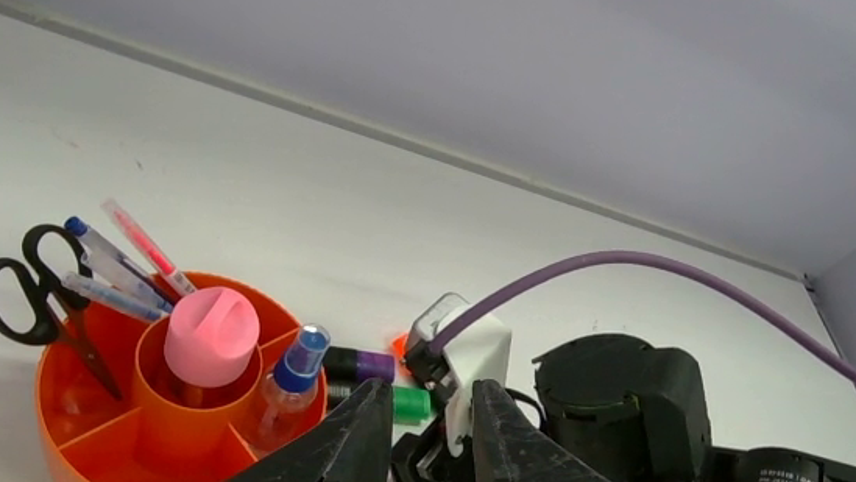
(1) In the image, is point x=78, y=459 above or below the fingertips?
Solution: Below.
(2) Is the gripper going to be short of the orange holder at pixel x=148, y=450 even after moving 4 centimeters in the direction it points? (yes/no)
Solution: Yes.
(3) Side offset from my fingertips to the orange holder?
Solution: 16.0 centimeters to the left.
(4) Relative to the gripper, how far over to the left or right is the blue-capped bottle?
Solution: 8.6 centimeters to the left.
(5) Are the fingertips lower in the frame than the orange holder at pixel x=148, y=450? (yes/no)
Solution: No.
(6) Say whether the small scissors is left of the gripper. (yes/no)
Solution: Yes.
